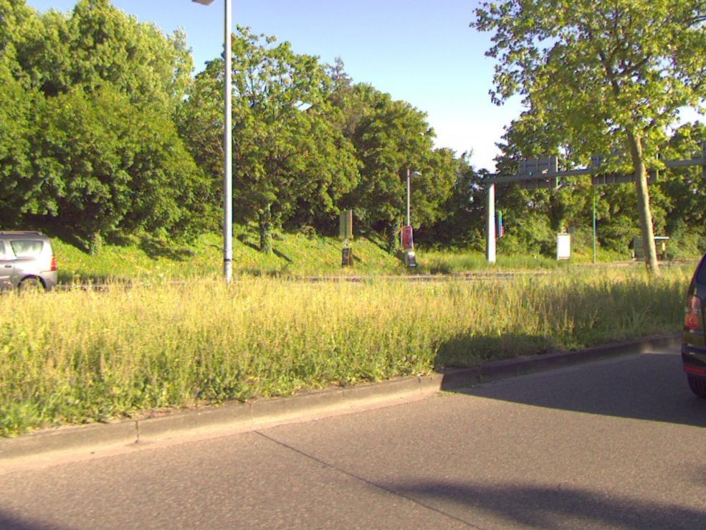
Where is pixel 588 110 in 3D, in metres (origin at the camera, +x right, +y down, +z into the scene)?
(6.98, -4.48, 22.34)

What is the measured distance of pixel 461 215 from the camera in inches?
2569

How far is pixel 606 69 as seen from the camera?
2159 cm

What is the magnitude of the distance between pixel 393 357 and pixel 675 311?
2435mm

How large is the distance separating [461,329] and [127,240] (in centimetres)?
3122

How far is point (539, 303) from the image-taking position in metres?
9.85

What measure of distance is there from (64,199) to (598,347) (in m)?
31.4

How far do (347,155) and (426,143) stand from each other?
10169 millimetres

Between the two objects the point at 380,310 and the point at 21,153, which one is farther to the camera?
the point at 21,153

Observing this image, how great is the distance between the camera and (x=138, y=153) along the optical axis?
31382 millimetres

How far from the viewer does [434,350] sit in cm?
756

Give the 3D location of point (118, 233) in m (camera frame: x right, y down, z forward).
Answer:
(-12.55, -1.60, 36.54)

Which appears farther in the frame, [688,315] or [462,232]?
[462,232]

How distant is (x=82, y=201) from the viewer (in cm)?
3435

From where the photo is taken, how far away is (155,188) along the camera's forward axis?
109ft

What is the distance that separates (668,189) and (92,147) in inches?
2588

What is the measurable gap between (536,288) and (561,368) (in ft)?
12.2

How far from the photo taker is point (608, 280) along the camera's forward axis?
13031mm

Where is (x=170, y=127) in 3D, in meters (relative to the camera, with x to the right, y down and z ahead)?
(-8.55, -6.21, 32.09)

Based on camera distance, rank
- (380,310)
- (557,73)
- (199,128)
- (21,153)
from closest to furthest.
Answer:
(380,310), (557,73), (21,153), (199,128)

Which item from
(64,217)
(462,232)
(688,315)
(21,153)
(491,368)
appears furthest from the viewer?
(462,232)

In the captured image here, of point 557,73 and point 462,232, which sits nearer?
point 557,73

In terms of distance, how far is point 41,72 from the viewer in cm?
4189
